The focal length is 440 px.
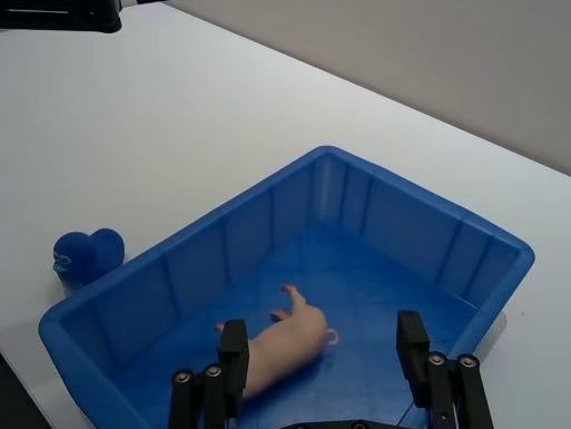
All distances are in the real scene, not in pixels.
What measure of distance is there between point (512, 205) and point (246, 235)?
27.3 centimetres

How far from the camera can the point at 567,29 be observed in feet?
1.347

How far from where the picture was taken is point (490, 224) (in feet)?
0.953

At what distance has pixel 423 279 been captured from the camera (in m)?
0.343

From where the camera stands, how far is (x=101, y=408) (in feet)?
0.643

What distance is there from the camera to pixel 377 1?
54.0cm

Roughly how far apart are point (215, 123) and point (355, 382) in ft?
1.150

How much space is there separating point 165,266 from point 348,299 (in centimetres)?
13.8

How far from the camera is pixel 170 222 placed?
1.297ft

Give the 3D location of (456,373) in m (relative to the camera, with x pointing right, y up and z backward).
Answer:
(0.057, -0.053, -0.141)

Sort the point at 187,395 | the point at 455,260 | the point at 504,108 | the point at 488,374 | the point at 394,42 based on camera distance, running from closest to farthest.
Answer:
the point at 187,395 < the point at 488,374 < the point at 455,260 < the point at 504,108 < the point at 394,42

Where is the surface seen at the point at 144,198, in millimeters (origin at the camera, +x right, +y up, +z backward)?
(-132, 15, -418)

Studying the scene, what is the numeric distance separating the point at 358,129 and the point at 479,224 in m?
0.258

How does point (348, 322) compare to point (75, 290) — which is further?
point (75, 290)

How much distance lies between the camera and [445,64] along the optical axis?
51.5cm

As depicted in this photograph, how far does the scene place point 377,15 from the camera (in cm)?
54.9

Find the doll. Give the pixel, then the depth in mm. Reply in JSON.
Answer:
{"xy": [284, 347], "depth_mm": 264}

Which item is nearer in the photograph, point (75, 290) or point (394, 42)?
point (75, 290)
